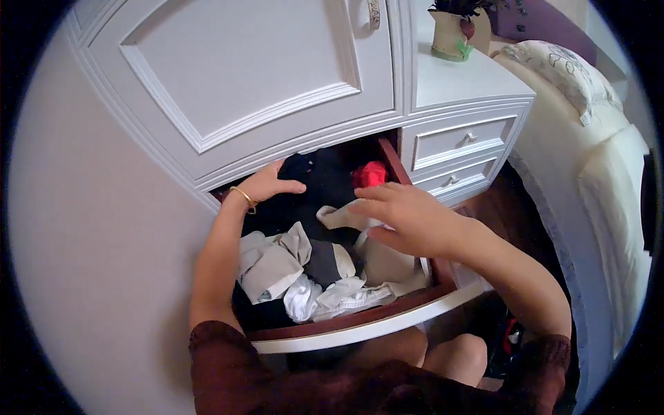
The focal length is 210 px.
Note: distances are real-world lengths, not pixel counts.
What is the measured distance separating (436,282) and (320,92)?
0.377m

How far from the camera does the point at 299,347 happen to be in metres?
0.248

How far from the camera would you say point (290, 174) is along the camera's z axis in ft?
1.248

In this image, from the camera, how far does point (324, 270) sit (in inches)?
14.30

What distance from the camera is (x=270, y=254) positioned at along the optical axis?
36.3cm

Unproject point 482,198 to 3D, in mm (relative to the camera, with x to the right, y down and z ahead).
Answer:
(705, -22, 820)

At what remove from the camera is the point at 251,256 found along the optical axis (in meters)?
0.360

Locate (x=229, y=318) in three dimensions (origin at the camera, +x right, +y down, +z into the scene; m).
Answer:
(-0.159, 0.178, 0.265)

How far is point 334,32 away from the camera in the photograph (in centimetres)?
23.7

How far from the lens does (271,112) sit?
1.039 ft

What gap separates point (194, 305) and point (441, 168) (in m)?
0.696

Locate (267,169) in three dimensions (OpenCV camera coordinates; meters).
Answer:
(-0.121, -0.062, 0.377)

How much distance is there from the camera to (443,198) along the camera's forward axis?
0.774 m

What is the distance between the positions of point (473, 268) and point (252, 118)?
1.235 feet

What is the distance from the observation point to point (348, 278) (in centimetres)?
34.4
